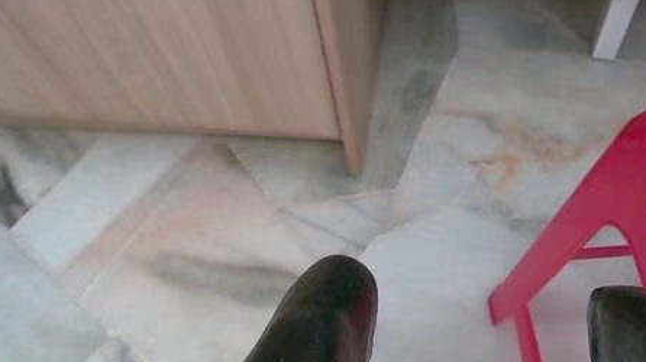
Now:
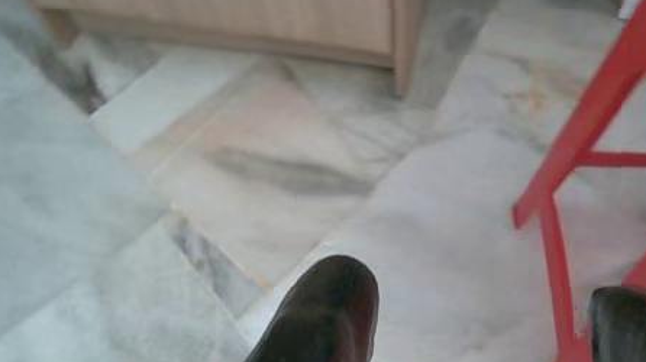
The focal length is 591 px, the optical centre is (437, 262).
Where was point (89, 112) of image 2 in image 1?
[9, 224]
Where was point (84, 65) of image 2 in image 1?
[1, 167]
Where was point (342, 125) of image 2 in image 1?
[293, 215]
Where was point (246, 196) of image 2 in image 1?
[192, 311]
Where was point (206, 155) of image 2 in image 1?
[144, 265]
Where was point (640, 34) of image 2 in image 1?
[615, 187]
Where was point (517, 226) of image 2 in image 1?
[494, 322]
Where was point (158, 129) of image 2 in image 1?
[88, 238]
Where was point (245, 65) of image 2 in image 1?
[181, 152]
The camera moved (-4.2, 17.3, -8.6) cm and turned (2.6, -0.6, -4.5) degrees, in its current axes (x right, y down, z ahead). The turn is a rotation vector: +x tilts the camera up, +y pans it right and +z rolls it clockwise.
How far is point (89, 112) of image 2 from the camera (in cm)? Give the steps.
Match in image 1: (9, 224)
Lens distortion: small
Corrected for the turn = (9, 224) rotated by (-2.6, 0.6, 4.5) degrees = (23, 218)
Parallax in y = 218 - 112 = 106 px
Pixels from centre = 218 - 262 = -44 px
Depth = (focal length · move down - pixels from centre · move ahead) / parallax = (591 · 17.3 - (-44) · (-8.6)) / 106 = (10224.3 - 378.4) / 106 = 9845.9 / 106 = 92.9 cm
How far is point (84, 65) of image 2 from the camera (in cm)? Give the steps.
Match in image 1: (1, 167)
Lens distortion: small
Corrected for the turn = (1, 167) rotated by (-2.6, 0.6, 4.5) degrees = (21, 162)
Parallax in y = 162 - 65 = 97 px
Pixels from centre = 162 - 262 = -100 px
Depth = (focal length · move down - pixels from centre · move ahead) / parallax = (591 · 17.3 - (-100) · (-8.6)) / 97 = (10224.3 - 860) / 97 = 9364.3 / 97 = 96.5 cm
